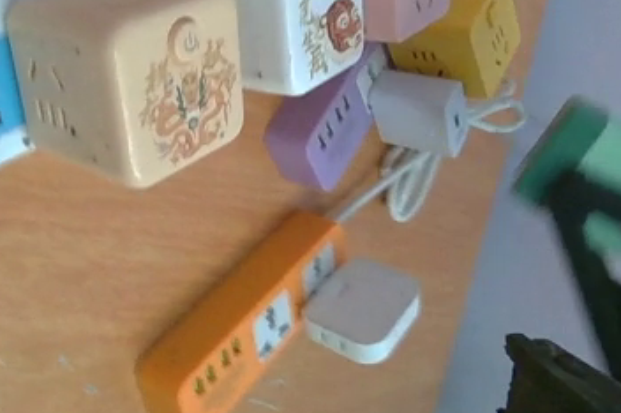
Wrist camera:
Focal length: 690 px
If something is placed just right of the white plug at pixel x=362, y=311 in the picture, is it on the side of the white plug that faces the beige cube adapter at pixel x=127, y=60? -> no
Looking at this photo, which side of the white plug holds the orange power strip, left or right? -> left
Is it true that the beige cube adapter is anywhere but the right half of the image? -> yes
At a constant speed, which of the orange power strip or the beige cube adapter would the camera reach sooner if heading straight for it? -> the beige cube adapter
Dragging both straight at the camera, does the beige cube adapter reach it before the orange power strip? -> yes
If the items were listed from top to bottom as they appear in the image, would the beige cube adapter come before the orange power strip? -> yes
